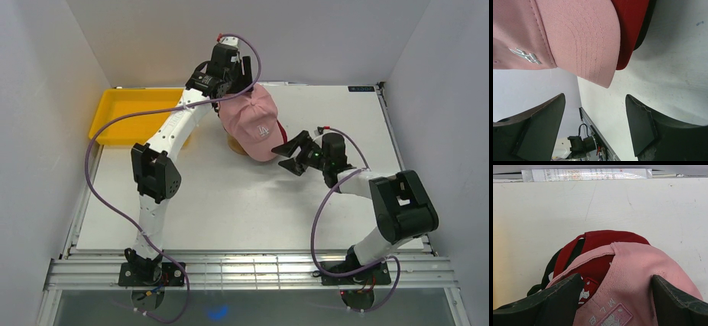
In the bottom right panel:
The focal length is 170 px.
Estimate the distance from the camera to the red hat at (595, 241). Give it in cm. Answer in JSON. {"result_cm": 16.3}
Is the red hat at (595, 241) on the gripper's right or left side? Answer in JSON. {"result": "left"}
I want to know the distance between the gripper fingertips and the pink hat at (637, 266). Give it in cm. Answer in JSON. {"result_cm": 2.3}
